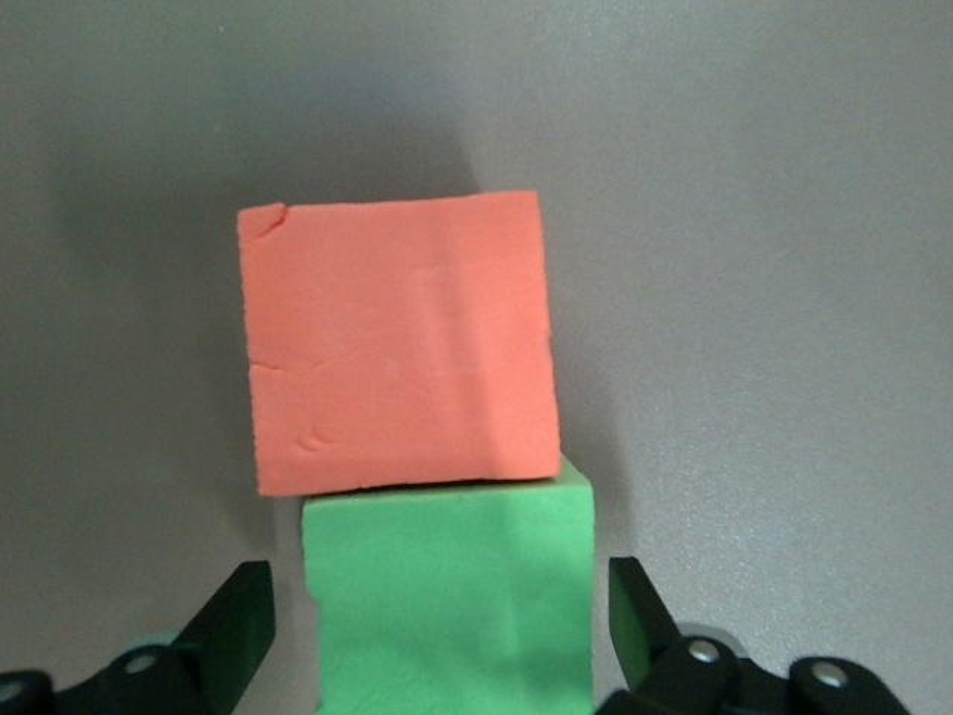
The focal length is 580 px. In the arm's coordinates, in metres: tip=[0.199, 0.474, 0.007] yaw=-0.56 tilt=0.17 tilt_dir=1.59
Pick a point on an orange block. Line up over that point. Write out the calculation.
Orange block: at (398, 313)
Where the gripper would land: (442, 569)
Gap right in the image: about 0.000 m
Gap up in the image: about 0.067 m
Image right, in the arm's axes = (cos(yaw), sin(yaw)) = (cos(-0.56), sin(-0.56)) = (0.847, -0.531)
Image up, in the arm's axes = (-sin(yaw), cos(yaw)) = (0.531, 0.847)
Move = gap right * image right + gap up * image up = 0.000 * (0.847, -0.531) + 0.067 * (0.531, 0.847) = (0.036, 0.057) m
New position = tip + move = (0.199, 0.474) + (0.036, 0.057) = (0.235, 0.531) m
Length of the move = sqrt(0.036^2 + 0.057^2) = 0.067 m
Lined up to begin with (within 0.02 m)? 0.067 >= 0.02, so no
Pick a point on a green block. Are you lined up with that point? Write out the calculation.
Green block: at (451, 592)
Where the gripper would land: (442, 569)
Gap right in the image: about 0.010 m
Gap up in the image: about 0.013 m (measured parallel to the ground, though from here the point appears below the landing spot)
Image right, in the arm's axes = (cos(yaw), sin(yaw)) = (cos(-0.56), sin(-0.56)) = (0.847, -0.531)
Image up, in the arm's axes = (-sin(yaw), cos(yaw)) = (0.531, 0.847)
Move = gap right * image right + gap up * image up = 0.010 * (0.847, -0.531) + 0.013 * (0.531, 0.847) = (0.015, 0.006) m
New position = tip + move = (0.199, 0.474) + (0.015, 0.006) = (0.214, 0.480) m
Length of the move = sqrt(0.015^2 + 0.006^2) = 0.016 m
Lined up (within 0.02 m)? 0.016 < 0.02, so yes
